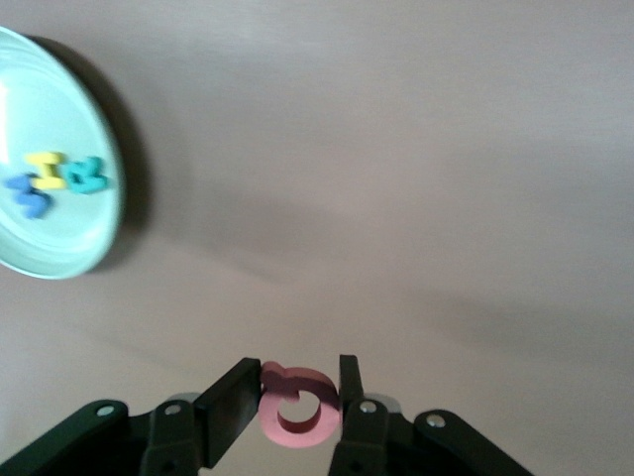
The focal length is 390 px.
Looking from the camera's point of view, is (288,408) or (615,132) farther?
(288,408)

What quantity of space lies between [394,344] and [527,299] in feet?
0.33

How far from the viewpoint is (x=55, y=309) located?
385 millimetres

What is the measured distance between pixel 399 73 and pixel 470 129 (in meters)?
0.06

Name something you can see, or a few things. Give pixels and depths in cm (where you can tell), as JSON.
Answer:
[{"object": "blue letter", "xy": [30, 196], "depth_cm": 32.6}, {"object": "teal letter", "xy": [90, 176], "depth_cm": 30.4}, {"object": "red letter", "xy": [298, 406]}, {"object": "yellow letter", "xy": [47, 169], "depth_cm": 31.0}]

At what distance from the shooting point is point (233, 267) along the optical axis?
0.31 m

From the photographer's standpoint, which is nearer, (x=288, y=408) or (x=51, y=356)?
(x=288, y=408)

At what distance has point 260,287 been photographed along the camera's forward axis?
31.3 centimetres

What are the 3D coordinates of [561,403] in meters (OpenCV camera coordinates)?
(0.180, 0.120, 0.283)

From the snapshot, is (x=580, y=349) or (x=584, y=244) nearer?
(x=584, y=244)

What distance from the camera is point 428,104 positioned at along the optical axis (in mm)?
236

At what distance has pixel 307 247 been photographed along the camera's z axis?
290 millimetres

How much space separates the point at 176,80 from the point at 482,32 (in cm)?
20.2

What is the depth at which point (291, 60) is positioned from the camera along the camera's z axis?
0.25 metres

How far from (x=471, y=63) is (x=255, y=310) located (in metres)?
0.24

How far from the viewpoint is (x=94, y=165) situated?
0.984ft

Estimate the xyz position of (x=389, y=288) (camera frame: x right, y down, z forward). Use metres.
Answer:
(0.052, 0.034, 0.285)

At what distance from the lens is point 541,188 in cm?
23.7
